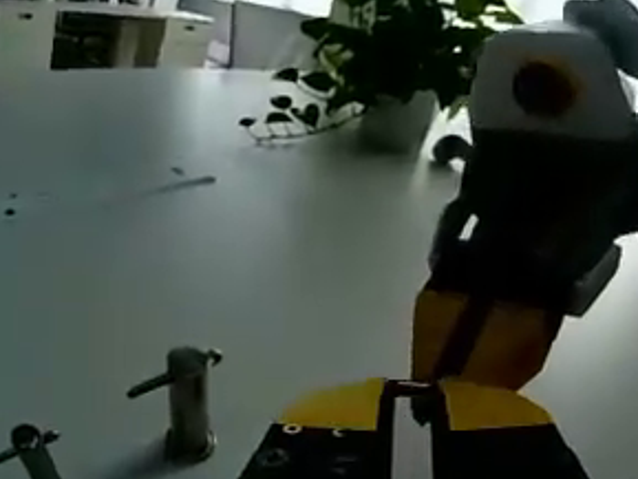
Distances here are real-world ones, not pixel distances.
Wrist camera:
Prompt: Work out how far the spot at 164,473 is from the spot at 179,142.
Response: 0.513 m

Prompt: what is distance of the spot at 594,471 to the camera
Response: 0.242 m

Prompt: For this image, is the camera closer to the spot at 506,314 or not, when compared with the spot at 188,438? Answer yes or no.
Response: yes

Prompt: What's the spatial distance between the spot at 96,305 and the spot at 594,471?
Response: 0.356 m

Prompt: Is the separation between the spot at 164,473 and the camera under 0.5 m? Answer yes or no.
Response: yes

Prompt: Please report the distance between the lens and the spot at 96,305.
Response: 0.310 m

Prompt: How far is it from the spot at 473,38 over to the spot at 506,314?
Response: 0.691 m

